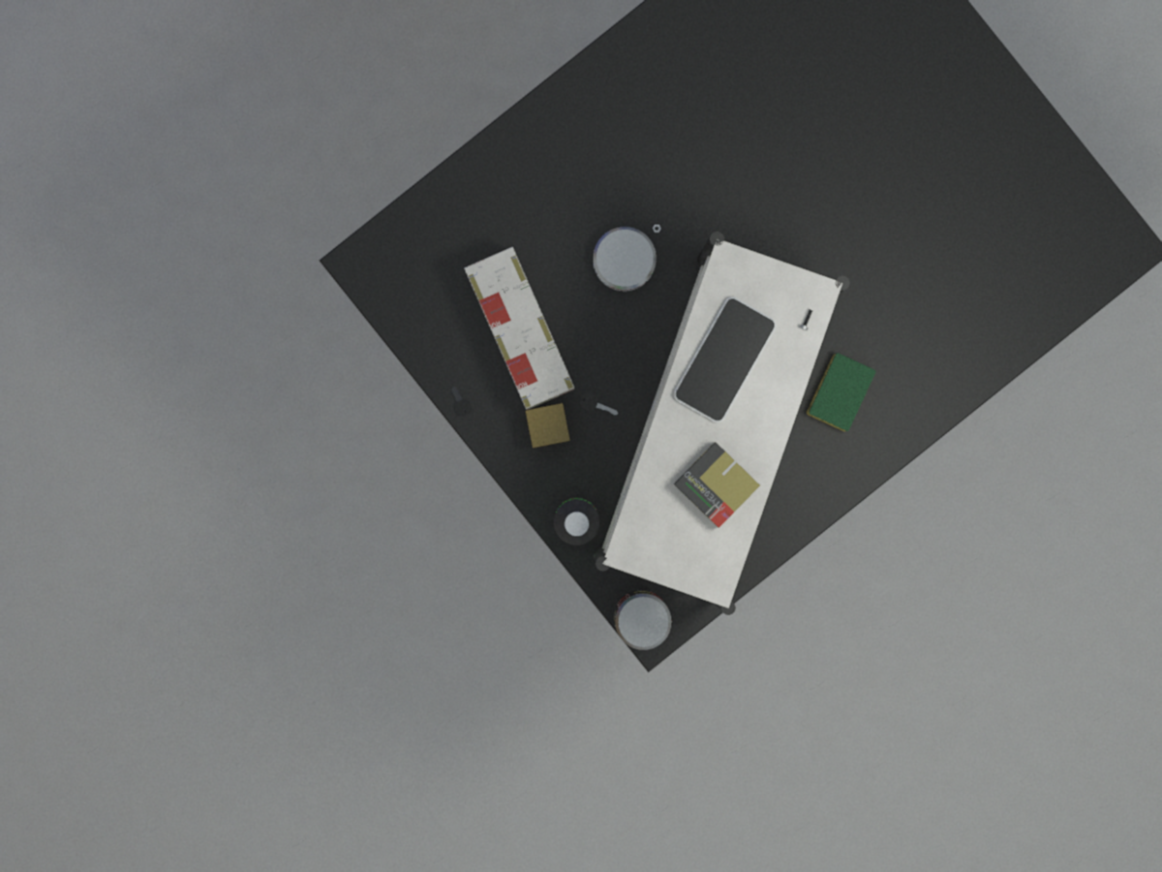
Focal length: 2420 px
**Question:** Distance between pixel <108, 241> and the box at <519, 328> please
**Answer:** Approx. 1.14 metres.

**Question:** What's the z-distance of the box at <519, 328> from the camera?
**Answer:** Approx. 3.24 metres.

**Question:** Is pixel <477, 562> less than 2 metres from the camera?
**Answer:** Nope.

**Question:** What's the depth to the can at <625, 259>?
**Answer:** Approx. 3.27 metres.

